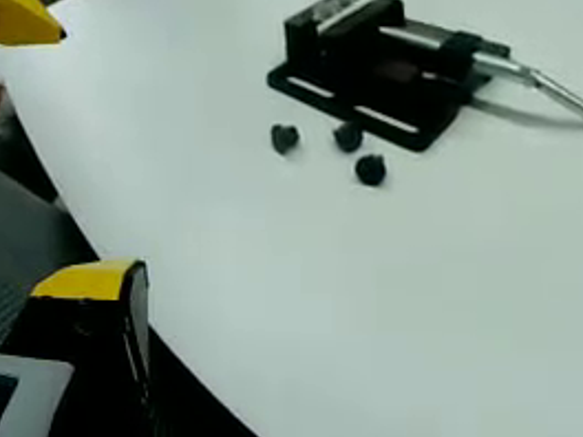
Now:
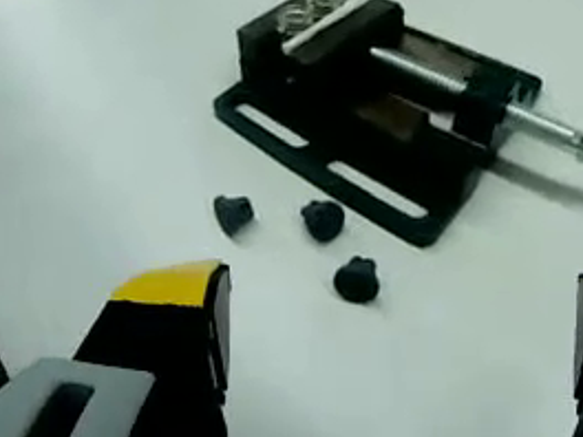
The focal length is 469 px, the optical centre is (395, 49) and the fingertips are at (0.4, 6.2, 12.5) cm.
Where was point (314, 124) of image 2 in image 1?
[340, 82]
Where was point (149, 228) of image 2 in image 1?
[218, 153]
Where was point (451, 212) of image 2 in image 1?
[438, 131]
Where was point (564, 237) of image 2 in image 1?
[524, 146]
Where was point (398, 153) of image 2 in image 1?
[400, 95]
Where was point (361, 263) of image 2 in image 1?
[373, 157]
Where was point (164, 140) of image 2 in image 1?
[226, 100]
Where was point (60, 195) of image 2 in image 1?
[148, 140]
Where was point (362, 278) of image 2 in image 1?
[373, 163]
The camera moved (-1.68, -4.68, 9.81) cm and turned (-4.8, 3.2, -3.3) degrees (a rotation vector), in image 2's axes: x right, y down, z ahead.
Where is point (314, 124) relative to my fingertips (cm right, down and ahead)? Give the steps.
Same point in image 1: (340, 82)
Lens distortion: small
Corrected for the turn = (340, 82) rotated by (4.8, -3.2, 3.3) degrees = (313, 39)
Disparity in y = 39 - 124 = -85 px
Pixels from centre = 39 - 49 = -10 px
Depth = (focal length * move down - pixels from centre * move ahead) / disparity = (469 * (-4.68) - (-10) * 9.81) / (-85) = (-2194.92 - (-98.1)) / (-85) = -2096.82 / (-85) = 24.7 cm
Right of the camera = (x - centre x) * depth / focal length = (314 - 395) * 24.7 / 469 = -4.3 cm
Down from the camera = (y - centre y) * depth / focal length = (124 - 49) * 24.7 / 469 = 3.9 cm
From the fingertips = (right, down, depth) - fingertips = (-4.3, 3.9, 24.7) - (0.4, 6.2, 12.5) = (-4.7, -2.3, 12.2) cm
Would the fingertips close on that exact spot? no
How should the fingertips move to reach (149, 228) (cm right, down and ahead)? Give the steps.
Same point in image 1: (218, 153)
Lens distortion: too large to triangulate
Estimated depth ≈ 19.1 cm
Right of the camera ≈ -11.8 cm
Down from the camera ≈ 8.6 cm
From the fingertips = (right, down, depth) - fingertips = (-11.8, 8.6, 19.1) - (0.4, 6.2, 12.5) = (-12.2, 2.4, 6.6) cm
Would the fingertips close on that exact spot? no
